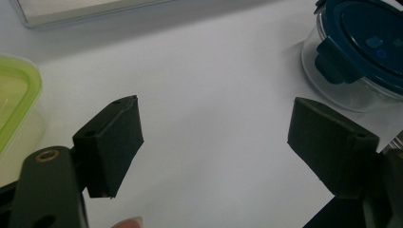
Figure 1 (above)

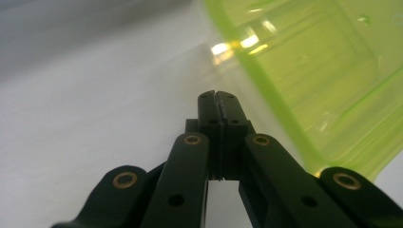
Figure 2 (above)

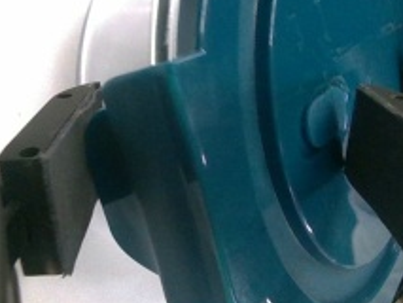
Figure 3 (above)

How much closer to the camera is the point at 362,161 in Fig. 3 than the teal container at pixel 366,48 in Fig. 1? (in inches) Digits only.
3.9

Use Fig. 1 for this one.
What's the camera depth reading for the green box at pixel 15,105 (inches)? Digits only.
5.1

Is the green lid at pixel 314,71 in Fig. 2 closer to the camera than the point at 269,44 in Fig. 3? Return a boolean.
False

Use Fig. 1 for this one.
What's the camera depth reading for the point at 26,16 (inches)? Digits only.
7.8

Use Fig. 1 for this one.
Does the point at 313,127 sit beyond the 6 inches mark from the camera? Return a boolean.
False

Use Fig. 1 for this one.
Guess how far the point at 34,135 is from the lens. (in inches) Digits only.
6.4

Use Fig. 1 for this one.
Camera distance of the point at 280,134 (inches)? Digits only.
8.5

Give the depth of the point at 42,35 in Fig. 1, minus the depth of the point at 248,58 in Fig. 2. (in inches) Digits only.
2.6

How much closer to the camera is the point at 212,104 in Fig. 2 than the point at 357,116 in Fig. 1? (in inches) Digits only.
6.0

